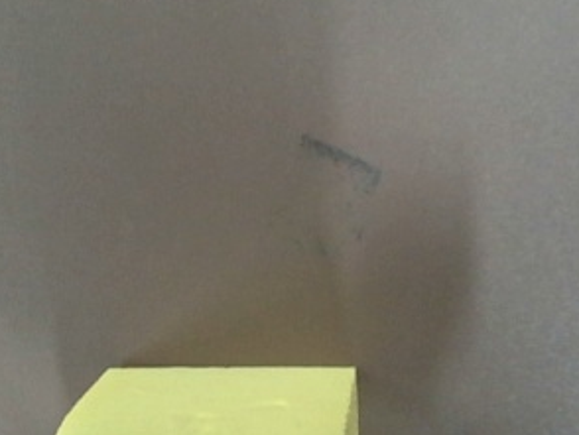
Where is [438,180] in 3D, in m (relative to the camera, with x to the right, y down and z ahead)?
(0.033, -0.008, 0.174)

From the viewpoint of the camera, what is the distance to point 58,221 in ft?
0.621

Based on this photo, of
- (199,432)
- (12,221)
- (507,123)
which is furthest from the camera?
(12,221)

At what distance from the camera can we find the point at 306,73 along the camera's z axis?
175 mm

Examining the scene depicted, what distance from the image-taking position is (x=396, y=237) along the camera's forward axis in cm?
17.7

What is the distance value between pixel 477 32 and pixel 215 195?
0.227 ft

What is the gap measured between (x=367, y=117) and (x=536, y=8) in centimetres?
4.2

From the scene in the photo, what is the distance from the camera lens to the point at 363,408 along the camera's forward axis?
0.184 metres

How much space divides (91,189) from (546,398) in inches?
4.67

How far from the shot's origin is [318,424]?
15.0 centimetres

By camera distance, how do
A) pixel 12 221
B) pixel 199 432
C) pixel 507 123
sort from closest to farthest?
pixel 199 432 → pixel 507 123 → pixel 12 221

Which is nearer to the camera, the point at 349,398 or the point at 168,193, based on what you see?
the point at 349,398

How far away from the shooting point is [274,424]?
0.150 meters

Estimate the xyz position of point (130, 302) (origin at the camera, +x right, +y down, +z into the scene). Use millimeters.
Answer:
(-40, 21, 189)

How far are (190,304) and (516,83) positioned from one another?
0.298ft

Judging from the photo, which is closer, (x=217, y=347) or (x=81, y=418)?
(x=81, y=418)

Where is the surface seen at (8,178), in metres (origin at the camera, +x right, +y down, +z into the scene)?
(-0.071, -0.010, 0.190)

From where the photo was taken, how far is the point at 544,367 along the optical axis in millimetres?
175

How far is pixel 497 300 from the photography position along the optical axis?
0.575 ft

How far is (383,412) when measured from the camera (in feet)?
0.600

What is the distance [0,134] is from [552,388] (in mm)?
146

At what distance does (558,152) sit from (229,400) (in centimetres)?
8.9

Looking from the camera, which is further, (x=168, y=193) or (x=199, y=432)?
(x=168, y=193)
